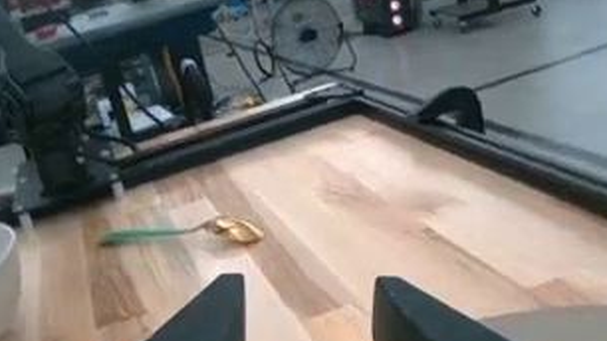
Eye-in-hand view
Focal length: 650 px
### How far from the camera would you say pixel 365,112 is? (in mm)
805

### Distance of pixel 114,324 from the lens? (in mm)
465

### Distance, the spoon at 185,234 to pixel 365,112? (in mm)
312

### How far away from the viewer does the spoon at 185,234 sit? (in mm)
588

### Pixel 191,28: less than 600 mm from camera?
nope

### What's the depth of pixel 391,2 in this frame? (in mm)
4883

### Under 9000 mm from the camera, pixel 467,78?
yep

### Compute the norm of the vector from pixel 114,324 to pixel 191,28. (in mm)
828

